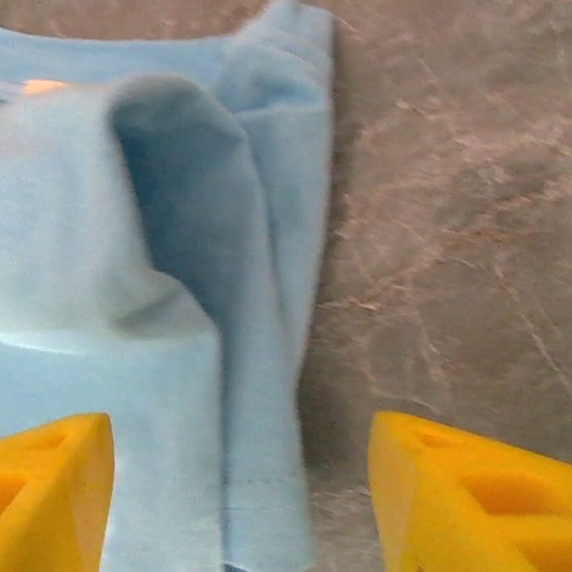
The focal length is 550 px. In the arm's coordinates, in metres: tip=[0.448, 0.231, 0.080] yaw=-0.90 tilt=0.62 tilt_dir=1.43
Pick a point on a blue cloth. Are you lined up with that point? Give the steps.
Blue cloth: at (11, 263)
Going straight down, the gripper lands at: (335, 362)
Offset right in the image ≈ -0.062 m
Offset up in the image ≈ 0.028 m
Image right, in the arm's axes = (cos(yaw), sin(yaw)) = (cos(-0.90), sin(-0.90)) = (0.622, -0.783)
Image up, in the arm's axes = (-sin(yaw), cos(yaw)) = (0.783, 0.622)
Move = offset right × image right + offset up × image up = -0.062 × (0.622, -0.783) + 0.028 × (0.783, 0.622) = (-0.017, 0.066) m
Target = tip + move = (0.448, 0.231) + (-0.017, 0.066) = (0.431, 0.297) m
Length of the move = √((-0.017)² + 0.066²) = 0.068 m
Lined up (within 0.02 m)? 0.068 ≥ 0.02, so no
